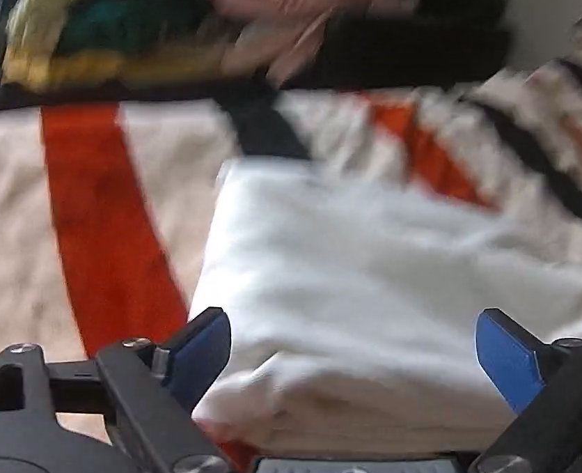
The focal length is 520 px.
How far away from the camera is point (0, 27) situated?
106.6 cm

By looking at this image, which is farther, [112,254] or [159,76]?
[159,76]

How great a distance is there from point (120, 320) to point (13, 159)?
216mm

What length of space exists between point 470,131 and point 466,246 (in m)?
0.34

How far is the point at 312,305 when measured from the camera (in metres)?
0.33

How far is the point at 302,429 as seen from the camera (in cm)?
31.0

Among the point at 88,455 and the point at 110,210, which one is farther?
the point at 110,210

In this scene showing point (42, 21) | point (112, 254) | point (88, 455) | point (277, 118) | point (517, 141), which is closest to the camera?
point (88, 455)

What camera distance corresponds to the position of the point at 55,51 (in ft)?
3.34

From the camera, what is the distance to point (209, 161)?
1.725 feet

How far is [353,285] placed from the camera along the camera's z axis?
36.1 cm

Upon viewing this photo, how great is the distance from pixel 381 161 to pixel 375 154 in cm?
1.2

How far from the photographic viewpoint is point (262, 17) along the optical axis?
1.15 metres

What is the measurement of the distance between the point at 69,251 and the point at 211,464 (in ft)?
1.23

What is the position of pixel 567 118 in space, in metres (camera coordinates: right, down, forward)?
(0.484, -0.205, 0.812)

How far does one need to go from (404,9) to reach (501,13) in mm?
392

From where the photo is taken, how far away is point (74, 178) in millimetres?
458

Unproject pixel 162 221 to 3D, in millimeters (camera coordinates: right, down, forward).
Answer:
(-114, -12, 454)

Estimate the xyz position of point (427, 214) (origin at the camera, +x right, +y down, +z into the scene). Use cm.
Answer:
(12.1, -1.9, 45.3)

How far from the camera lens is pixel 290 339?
11.17 inches

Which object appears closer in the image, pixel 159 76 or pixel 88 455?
pixel 88 455

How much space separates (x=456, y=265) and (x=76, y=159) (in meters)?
0.36

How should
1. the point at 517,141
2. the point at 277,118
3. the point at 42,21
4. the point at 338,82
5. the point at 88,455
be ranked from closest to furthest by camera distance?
the point at 88,455, the point at 277,118, the point at 517,141, the point at 42,21, the point at 338,82
